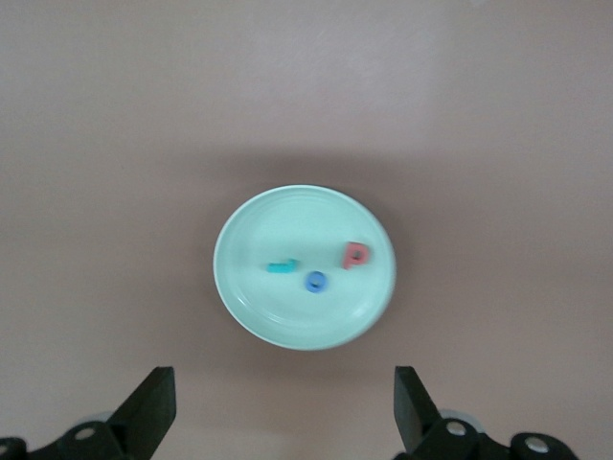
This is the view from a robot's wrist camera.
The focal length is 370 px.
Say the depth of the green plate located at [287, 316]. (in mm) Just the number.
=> 451
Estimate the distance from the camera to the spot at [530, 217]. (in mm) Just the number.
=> 405
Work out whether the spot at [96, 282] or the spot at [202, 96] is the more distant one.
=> spot at [96, 282]
